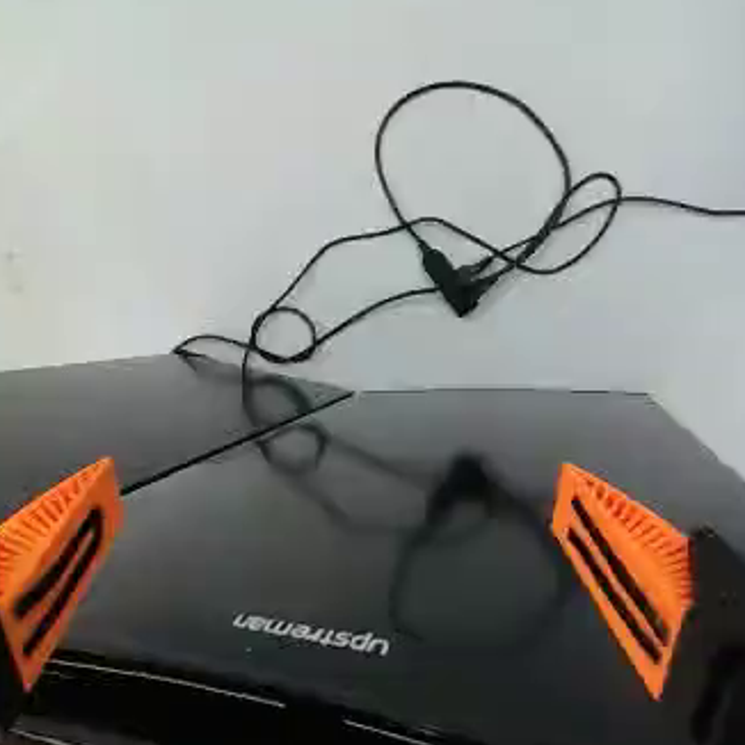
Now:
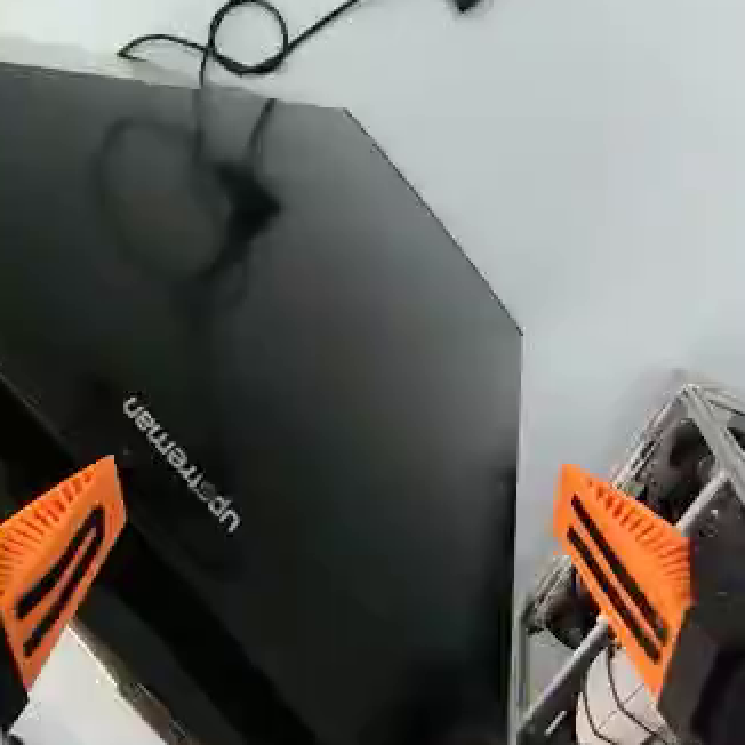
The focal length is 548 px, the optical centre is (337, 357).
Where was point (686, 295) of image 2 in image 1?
hidden
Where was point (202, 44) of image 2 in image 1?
[244, 342]
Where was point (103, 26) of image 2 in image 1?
[165, 328]
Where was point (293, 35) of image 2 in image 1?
[320, 334]
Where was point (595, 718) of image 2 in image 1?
out of view
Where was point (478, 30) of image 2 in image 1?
[477, 329]
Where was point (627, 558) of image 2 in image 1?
on the gripper
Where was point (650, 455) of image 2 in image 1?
hidden
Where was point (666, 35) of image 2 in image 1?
[639, 331]
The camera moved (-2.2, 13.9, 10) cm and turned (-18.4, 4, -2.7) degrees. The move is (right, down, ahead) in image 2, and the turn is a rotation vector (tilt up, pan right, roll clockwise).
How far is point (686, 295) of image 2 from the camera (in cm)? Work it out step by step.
In image 1: hidden, so can't triangulate
Estimated depth ≈ 81.5 cm
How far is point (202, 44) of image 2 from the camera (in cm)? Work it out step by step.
In image 1: (244, 342)
Lens distortion: small
Without the rotation = (244, 342) rotated by (18.4, -4, 2.7) degrees = (202, 150)
Parallax in y = 150 - 44 = 106 px
Pixels from centre = 150 - 357 = -207 px
Depth = (focal length × move down - pixels from centre × move ahead) / parallax = (548 × 13.9 - (-207) × 10) / 106 = (7617.2 - (-2070)) / 106 = 9687.2 / 106 = 91.4 cm
